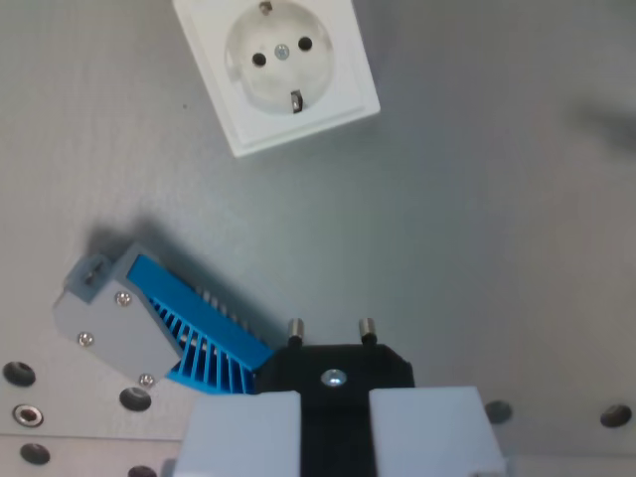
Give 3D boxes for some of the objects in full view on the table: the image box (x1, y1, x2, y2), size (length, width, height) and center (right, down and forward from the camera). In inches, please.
- blue and gray connector: [54, 244, 272, 394]; [4.0, 1.7, 1.6]; [-3.0, 1.7, 12.1] in

